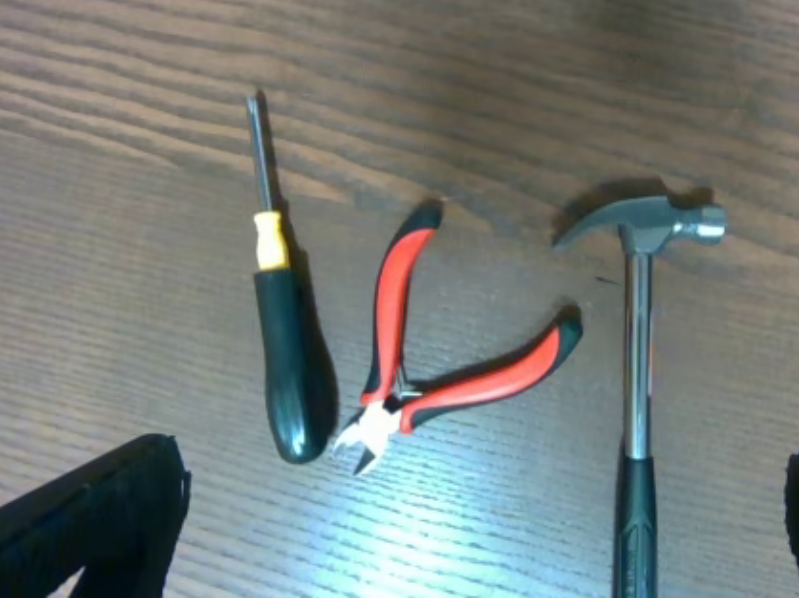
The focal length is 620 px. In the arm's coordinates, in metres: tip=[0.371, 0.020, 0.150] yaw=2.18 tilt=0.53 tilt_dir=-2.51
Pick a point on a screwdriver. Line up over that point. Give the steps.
Screwdriver: at (299, 381)
Where the gripper would land: (490, 367)
Gap right in the image ≈ -0.074 m
Gap up in the image ≈ -0.006 m
Image right, in the arm's axes = (cos(yaw), sin(yaw)) = (cos(2.18), sin(2.18)) = (-0.572, 0.820)
Image up, in the arm's axes = (-sin(yaw), cos(yaw)) = (-0.820, -0.572)
Move = gap right * image right + gap up * image up = -0.074 * (-0.572, 0.820) + (-0.006) * (-0.820, -0.572) = (0.047, -0.057) m
Target = tip + move = (0.371, 0.020) + (0.047, -0.057) = (0.418, -0.037) m
Length of the move = sqrt(0.047^2 + (-0.057)^2) = 0.074 m
Lined up already (within 0.02 m)? 0.074 >= 0.02, so no
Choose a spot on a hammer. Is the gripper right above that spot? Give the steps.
Hammer: at (656, 224)
Where the gripper would land: (490, 367)
Gap right in the image ≈ 0.065 m
Gap up in the image ≈ 0.056 m
Image right, in the arm's axes = (cos(yaw), sin(yaw)) = (cos(2.18), sin(2.18)) = (-0.572, 0.820)
Image up, in the arm's axes = (-sin(yaw), cos(yaw)) = (-0.820, -0.572)
Move = gap right * image right + gap up * image up = 0.065 * (-0.572, 0.820) + 0.056 * (-0.820, -0.572) = (-0.083, 0.021) m
Target = tip + move = (0.371, 0.020) + (-0.083, 0.021) = (0.288, 0.041) m
Length of the move = sqrt((-0.083)^2 + 0.021^2) = 0.086 m
Lined up (within 0.02 m)? 0.086 >= 0.02, so no
